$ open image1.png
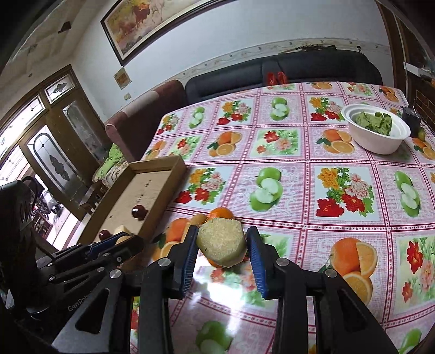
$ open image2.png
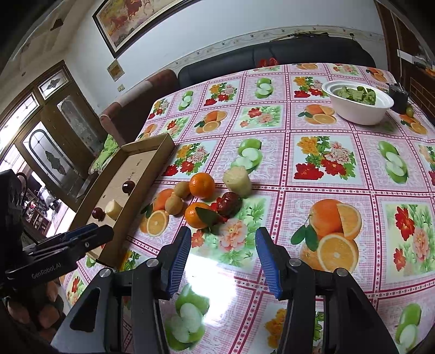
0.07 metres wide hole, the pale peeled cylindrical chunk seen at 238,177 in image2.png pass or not Yes.
